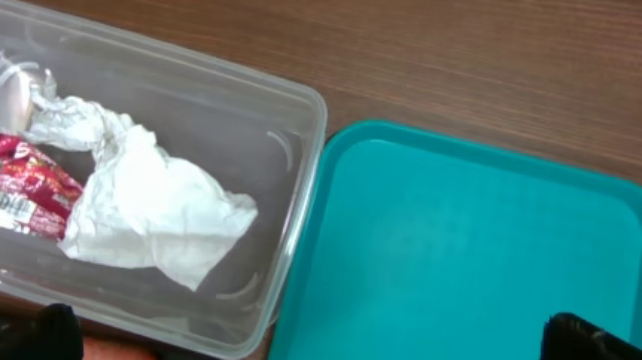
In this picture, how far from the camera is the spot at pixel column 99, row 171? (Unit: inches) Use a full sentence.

The camera sees the spot at pixel column 99, row 171 at a depth of 14.1 in.

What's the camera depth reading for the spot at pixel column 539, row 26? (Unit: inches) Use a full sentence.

The spot at pixel column 539, row 26 sits 17.6 in from the camera.

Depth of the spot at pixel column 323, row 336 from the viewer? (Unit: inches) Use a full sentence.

Judging by eye, the spot at pixel column 323, row 336 is 15.9 in from the camera.

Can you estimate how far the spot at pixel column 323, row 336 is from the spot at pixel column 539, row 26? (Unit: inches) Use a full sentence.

The estimated distance from the spot at pixel column 323, row 336 to the spot at pixel column 539, row 26 is 13.5 in.

